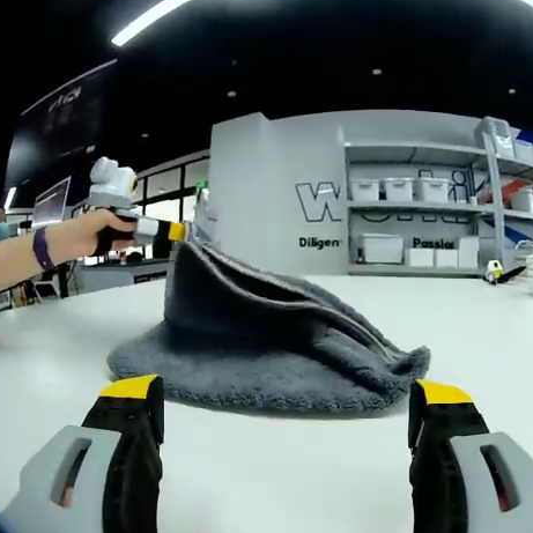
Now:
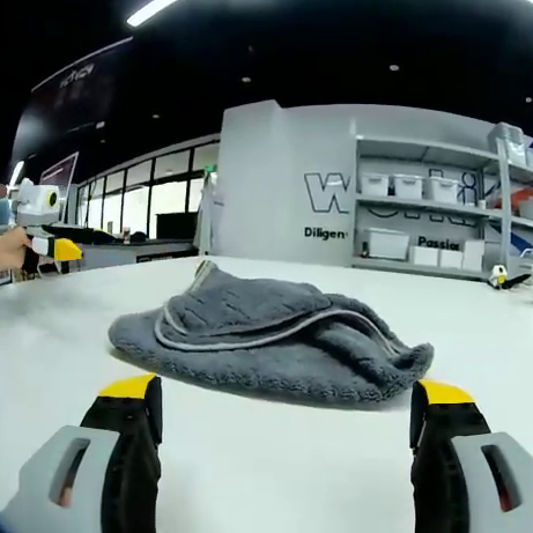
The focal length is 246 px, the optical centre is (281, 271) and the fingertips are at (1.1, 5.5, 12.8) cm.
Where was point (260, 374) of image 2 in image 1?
[264, 393]
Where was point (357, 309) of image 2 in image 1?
[353, 315]
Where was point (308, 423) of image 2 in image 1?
[308, 435]
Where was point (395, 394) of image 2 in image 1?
[398, 400]
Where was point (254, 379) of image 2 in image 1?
[259, 399]
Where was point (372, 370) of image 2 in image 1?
[373, 378]
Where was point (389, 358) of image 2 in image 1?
[388, 365]
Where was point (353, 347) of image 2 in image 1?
[351, 358]
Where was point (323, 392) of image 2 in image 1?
[327, 406]
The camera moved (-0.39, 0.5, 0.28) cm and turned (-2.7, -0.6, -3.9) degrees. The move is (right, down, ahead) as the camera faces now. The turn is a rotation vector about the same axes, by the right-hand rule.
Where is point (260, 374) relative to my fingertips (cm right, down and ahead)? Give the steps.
Same point in image 1: (264, 393)
Lens distortion: too large to triangulate
Depth ≈ 18.5 cm
Right of the camera ≈ -1.7 cm
Down from the camera ≈ 8.2 cm
Offset = (right, down, depth) − fingertips = (-1.7, 8.2, 18.5) − (1.1, 5.5, 12.8) = (-2.8, 2.7, 5.7) cm
Between the fingers? no
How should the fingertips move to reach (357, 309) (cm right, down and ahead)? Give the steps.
Same point in image 1: (353, 315)
Lens distortion: small
Corrected for the turn = (353, 315) rotated by (2.7, 0.6, 3.9) degrees = (352, 308)
Parallax in x = 352 − 357 = -5 px, too small to triangulate
Depth ≈ 25.9 cm
Right of the camera ≈ 8.4 cm
Down from the camera ≈ 4.1 cm
Offset = (right, down, depth) − fingertips = (8.4, 4.1, 25.9) − (1.1, 5.5, 12.8) = (7.3, -1.4, 13.1) cm
Between the fingers? no
